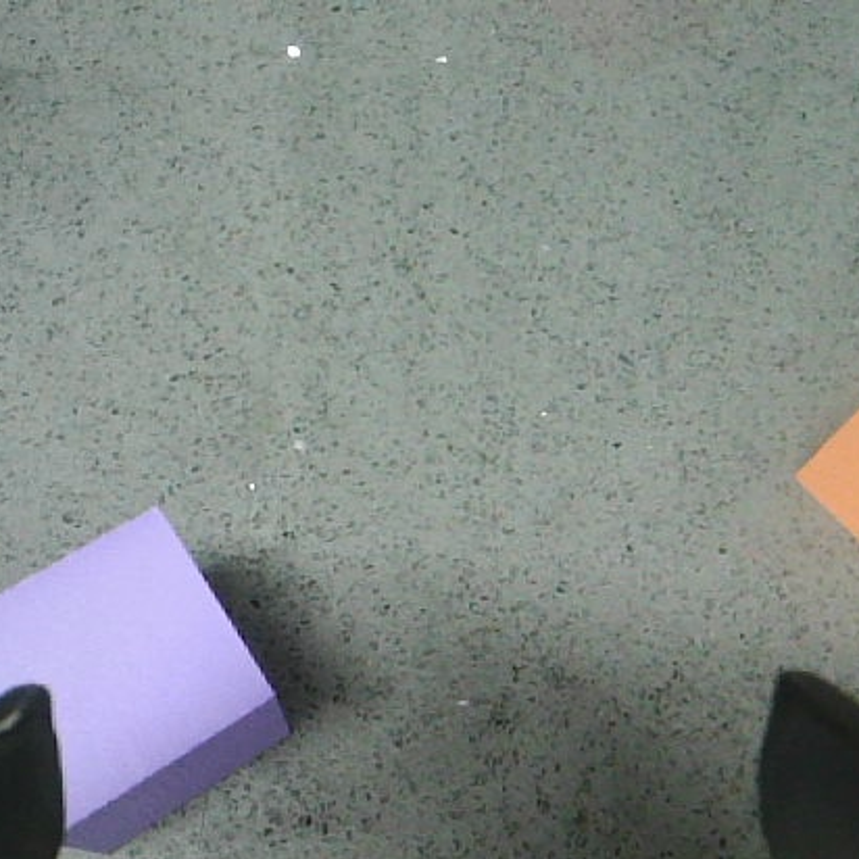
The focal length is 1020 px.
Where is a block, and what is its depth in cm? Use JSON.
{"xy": [165, 703], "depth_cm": 24.9}
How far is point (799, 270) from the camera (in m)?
0.379
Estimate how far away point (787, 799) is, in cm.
10.9
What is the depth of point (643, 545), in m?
0.334
